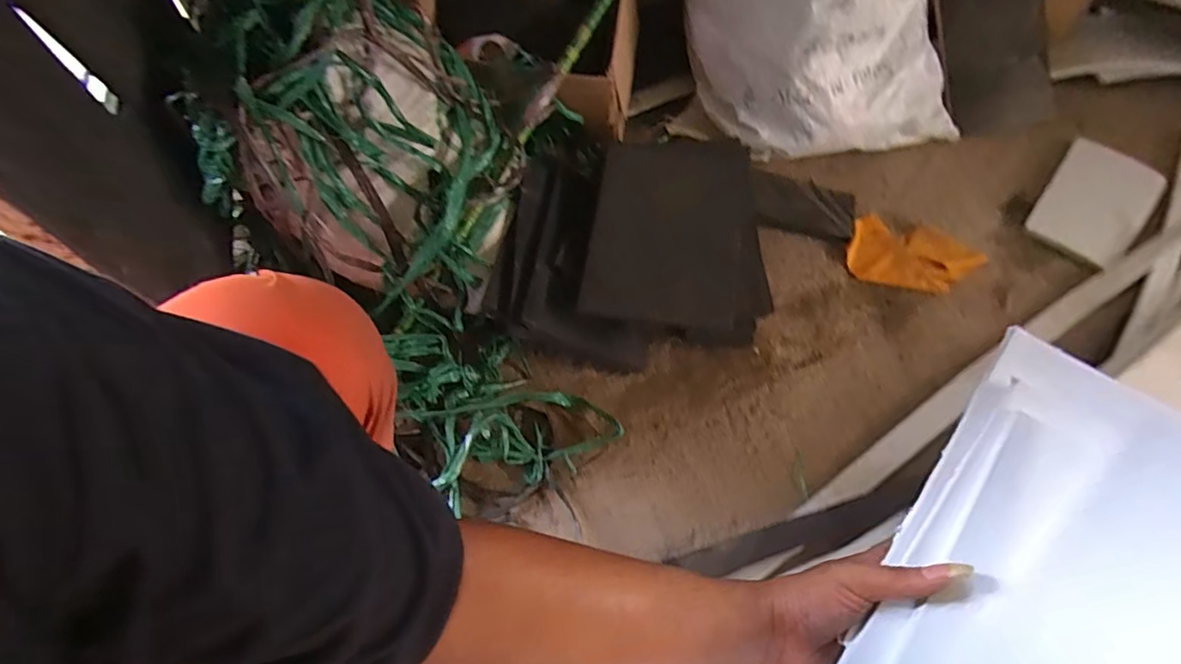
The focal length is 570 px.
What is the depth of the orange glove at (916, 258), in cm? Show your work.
Endpoints: (852, 236), (983, 265)
Actual size ≈ 22.3 cm
Apparent size = √((983 − 852)² + (265 − 236)²) = 134 px
Distance from the camera = focal length × actual size / apparent size = 570 × 22.3 / 134 = 94.9 cm
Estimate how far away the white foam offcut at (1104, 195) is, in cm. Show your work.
Endpoints: (1124, 154), (1067, 255)
Actual size ≈ 20.0 cm
Apparent size = √((1124 − 1067)² + (255 − 154)²) = 116 px
Distance from the camera = focal length × actual size / apparent size = 570 × 20.0 / 116 = 98.3 cm
